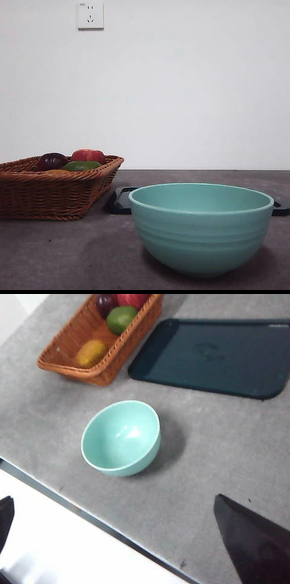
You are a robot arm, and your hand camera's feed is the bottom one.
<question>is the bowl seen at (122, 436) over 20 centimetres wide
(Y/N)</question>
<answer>N.</answer>
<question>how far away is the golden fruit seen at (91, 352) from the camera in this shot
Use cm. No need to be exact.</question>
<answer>The camera is 53 centimetres from the golden fruit seen at (91, 352).</answer>
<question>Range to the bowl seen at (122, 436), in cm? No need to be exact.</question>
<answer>Maybe 44 centimetres.</answer>
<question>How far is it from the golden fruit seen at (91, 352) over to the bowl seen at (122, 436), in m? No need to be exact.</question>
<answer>Somewhere around 0.20 metres.</answer>
